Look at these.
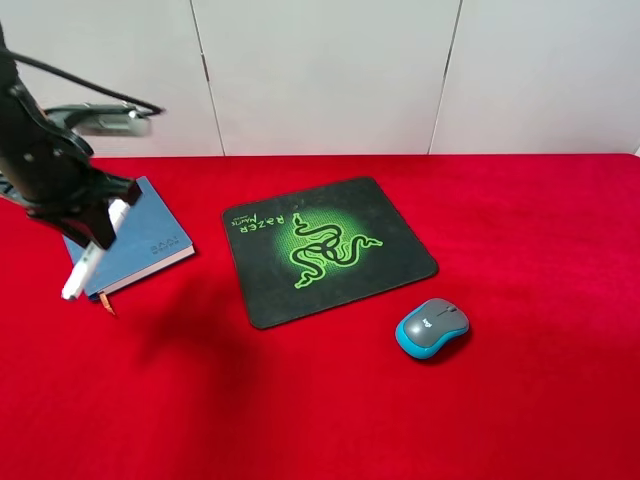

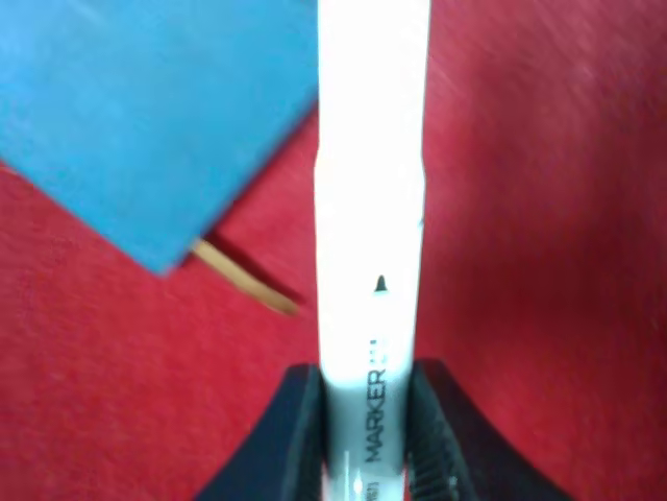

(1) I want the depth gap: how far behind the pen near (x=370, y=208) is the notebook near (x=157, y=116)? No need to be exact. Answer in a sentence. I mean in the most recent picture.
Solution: Along the optical axis, the notebook near (x=157, y=116) lies beyond the pen near (x=370, y=208) by 0.11 m.
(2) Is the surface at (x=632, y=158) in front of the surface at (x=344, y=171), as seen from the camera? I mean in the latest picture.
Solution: No
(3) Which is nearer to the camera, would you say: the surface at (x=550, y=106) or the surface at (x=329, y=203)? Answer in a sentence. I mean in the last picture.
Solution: Of the surface at (x=329, y=203) and the surface at (x=550, y=106), the one nearer the lens is the surface at (x=329, y=203).
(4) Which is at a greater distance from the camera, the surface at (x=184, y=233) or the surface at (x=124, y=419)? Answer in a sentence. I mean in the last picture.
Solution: Of the pair the surface at (x=184, y=233) and the surface at (x=124, y=419), the one farther out is the surface at (x=124, y=419).
